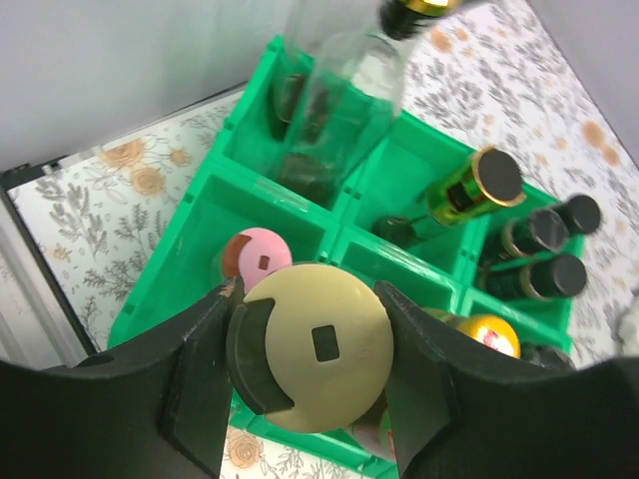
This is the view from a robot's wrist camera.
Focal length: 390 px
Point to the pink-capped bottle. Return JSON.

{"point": [260, 259]}

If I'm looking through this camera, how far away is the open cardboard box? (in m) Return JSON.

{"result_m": null}

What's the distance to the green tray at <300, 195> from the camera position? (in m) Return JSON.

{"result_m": 0.333}

